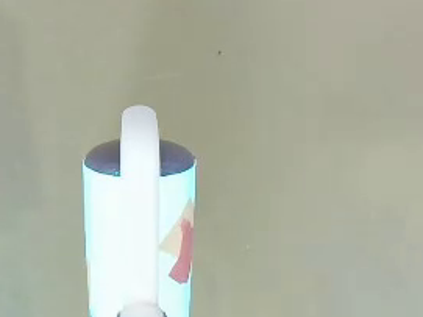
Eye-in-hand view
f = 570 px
When you look at this picture and think about how far things are from the camera, which would you say is nearer, the lint roller @ (138, 233) or the spot at pixel (2, 234)?
lint roller @ (138, 233)
When you look at this picture and think about how far things are from the camera, which would you say is nearer, the spot at pixel (351, 298) or the spot at pixel (77, 197)?
spot at pixel (77, 197)
Camera-to-spot at pixel (359, 72) range in inches? Roughly is fine. Leave out the unit.
15
